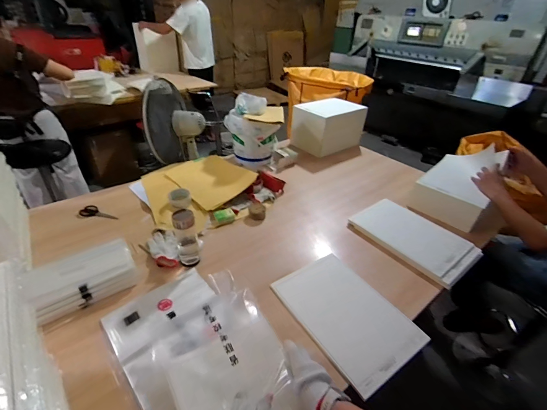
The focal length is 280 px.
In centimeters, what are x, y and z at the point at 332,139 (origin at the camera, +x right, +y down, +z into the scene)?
(34.2, -37.9, 164.2)

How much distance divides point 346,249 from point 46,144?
193.9 cm

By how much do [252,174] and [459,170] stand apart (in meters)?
0.860

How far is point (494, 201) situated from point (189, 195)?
1.183 m

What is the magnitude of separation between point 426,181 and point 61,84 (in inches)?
97.71

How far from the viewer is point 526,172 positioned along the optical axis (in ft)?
3.449

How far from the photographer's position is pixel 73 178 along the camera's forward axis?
2.237 meters

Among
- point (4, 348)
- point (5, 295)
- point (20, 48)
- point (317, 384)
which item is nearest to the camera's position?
point (4, 348)

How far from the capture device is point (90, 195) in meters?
1.304

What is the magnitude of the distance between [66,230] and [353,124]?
57.46 inches

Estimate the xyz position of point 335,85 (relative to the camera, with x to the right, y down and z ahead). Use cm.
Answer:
(54.3, -105.0, 249.6)

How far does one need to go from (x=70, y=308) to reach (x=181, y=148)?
995 millimetres

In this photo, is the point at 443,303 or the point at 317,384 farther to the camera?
the point at 443,303

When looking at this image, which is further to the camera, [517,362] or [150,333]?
[517,362]

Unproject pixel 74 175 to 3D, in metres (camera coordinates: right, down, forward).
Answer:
(-1.573, -0.231, 2.244)

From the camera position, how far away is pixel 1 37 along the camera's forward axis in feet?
5.343

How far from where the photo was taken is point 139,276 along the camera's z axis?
2.921 ft

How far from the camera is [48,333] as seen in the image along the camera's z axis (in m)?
0.709

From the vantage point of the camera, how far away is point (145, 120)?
1316mm

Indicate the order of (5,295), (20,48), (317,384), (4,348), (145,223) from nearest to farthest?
(4,348) → (5,295) → (317,384) → (145,223) → (20,48)

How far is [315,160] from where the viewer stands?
1.773m

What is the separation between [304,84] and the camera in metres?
2.260
